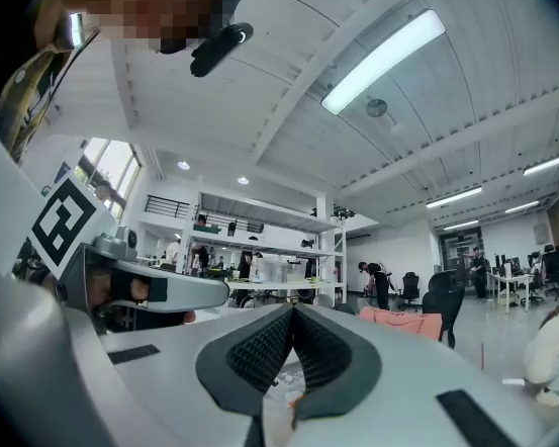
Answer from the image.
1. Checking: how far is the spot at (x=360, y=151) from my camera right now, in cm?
198.3 cm
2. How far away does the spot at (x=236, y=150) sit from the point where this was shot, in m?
2.220 m
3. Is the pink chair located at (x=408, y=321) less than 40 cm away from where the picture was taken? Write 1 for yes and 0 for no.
0
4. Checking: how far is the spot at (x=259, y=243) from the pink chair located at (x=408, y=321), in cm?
144.5 cm
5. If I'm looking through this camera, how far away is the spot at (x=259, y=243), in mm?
1550 mm
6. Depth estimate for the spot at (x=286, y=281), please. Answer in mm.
1650 mm
